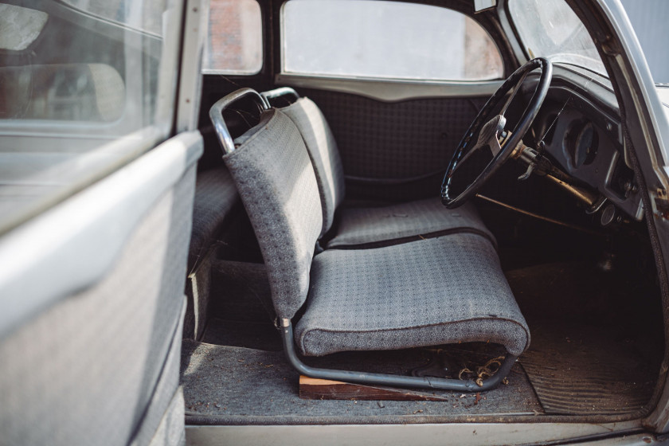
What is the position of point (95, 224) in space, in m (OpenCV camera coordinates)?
(-0.26, 0.00, 0.59)

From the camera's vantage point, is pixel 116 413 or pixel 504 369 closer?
pixel 116 413

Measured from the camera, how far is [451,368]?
1.47 m

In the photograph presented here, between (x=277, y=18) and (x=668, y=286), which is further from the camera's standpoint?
(x=277, y=18)

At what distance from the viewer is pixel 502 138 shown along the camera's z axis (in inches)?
63.1

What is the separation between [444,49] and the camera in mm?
2779

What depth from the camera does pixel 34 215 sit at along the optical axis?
1.91 feet

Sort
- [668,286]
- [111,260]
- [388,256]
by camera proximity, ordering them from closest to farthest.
[111,260] < [668,286] < [388,256]

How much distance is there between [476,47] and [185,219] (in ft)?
7.01

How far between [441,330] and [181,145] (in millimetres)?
773

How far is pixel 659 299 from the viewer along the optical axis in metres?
1.74

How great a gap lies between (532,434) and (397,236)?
2.77ft

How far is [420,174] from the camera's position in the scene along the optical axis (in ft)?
8.71

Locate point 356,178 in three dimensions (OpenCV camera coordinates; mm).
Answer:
(112, -226, 2695)

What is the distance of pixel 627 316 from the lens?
182 centimetres

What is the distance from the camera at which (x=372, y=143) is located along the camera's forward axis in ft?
8.70

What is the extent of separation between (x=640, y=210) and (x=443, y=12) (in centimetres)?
159

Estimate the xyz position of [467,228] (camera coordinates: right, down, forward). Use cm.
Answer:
(48, 2, 191)

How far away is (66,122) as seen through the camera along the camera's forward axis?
893 mm

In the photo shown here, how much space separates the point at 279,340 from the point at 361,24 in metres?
1.85

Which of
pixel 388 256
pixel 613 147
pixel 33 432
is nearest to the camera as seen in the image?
pixel 33 432

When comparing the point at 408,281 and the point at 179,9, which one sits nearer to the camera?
the point at 179,9

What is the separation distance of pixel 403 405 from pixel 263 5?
2037 mm
